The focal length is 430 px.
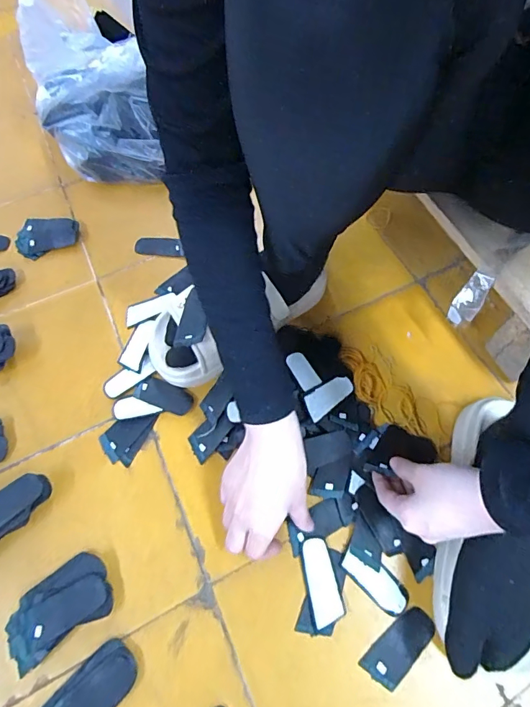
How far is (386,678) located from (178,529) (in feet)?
0.755

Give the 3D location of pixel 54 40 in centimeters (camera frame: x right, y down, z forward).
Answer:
(-29.2, -43.7, 54.0)

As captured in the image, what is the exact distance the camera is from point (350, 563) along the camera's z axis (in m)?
0.458

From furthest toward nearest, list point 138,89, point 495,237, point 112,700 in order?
point 138,89 → point 495,237 → point 112,700

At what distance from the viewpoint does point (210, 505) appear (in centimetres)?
47.5

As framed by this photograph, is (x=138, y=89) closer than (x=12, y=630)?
No

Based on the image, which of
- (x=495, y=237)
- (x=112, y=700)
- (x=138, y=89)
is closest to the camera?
(x=112, y=700)

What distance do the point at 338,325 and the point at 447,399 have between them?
15.8 centimetres

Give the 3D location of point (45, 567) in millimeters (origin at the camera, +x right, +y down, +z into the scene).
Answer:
(-215, 204, 454)

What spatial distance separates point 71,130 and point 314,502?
0.625 m

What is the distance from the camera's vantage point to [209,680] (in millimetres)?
424

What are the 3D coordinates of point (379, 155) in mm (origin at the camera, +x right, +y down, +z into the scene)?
(98, -170, 343)

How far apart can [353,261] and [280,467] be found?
12.80 inches

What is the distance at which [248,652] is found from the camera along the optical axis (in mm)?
431

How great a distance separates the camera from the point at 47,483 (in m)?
0.464

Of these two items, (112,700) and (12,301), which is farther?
(12,301)

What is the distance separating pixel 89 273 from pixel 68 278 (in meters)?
0.030

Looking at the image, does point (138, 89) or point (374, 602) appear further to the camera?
point (138, 89)

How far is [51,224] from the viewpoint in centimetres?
60.3

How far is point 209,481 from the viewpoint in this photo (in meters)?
0.486

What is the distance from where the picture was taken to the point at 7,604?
17.39 inches

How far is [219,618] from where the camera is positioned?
17.38 inches

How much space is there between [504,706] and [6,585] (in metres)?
0.468
